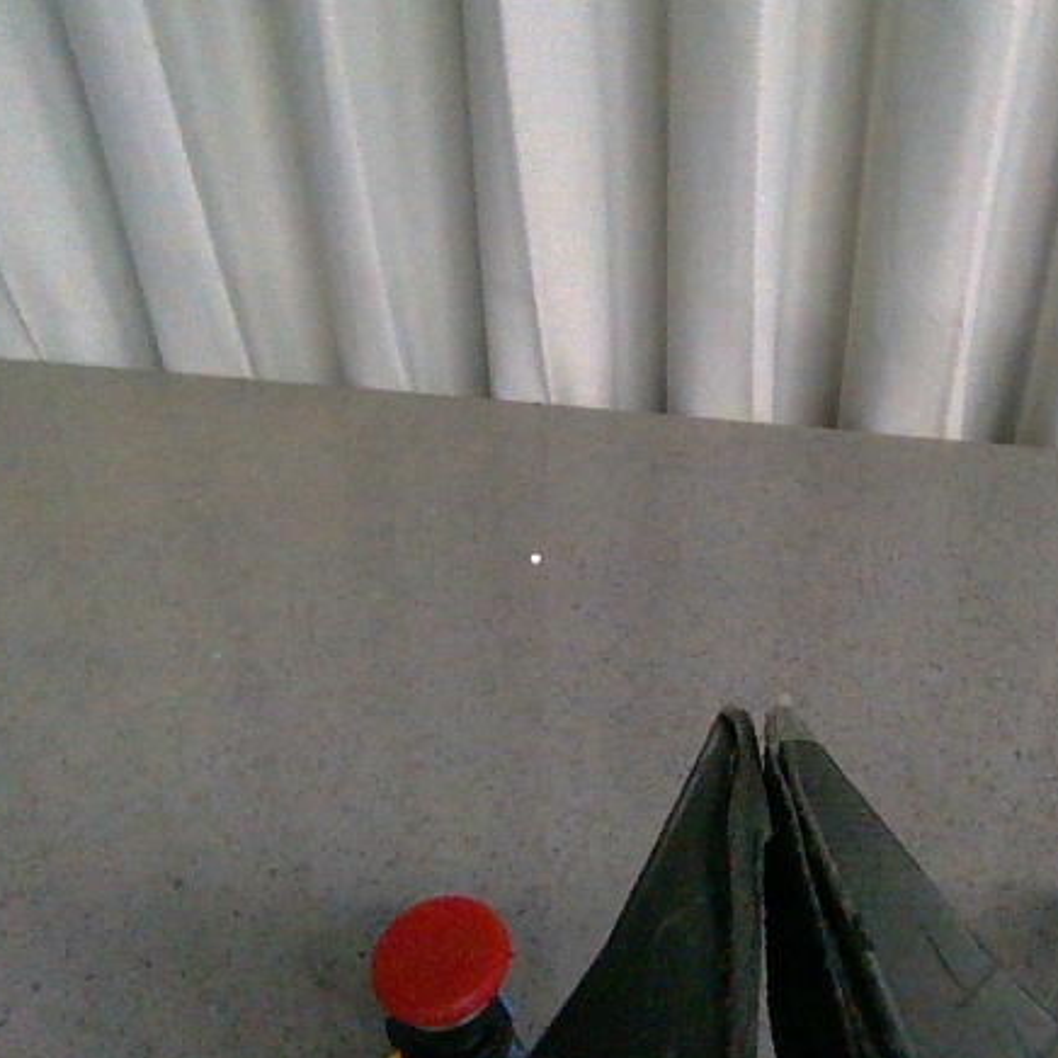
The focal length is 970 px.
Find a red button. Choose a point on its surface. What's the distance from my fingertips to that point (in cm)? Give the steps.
Where the fingertips would meet: at (751, 740), depth ≈ 10.2 cm
Red button: at (442, 957), depth ≈ 25.9 cm
Ahead = object depth - fingertip depth = 25.9 - 10.2 = 15.7 cm
Right of the fingertips ≈ -6.9 cm
Down from the fingertips ≈ 9.2 cm
Distance = sqrt(ahead^2 + right^2 + down^2) = sqrt(15.7^2 + (-6.9)^2 + 9.2^2) = 19.5 cm
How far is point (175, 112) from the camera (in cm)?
65.3
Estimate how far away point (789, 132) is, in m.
0.622
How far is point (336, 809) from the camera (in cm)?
39.9
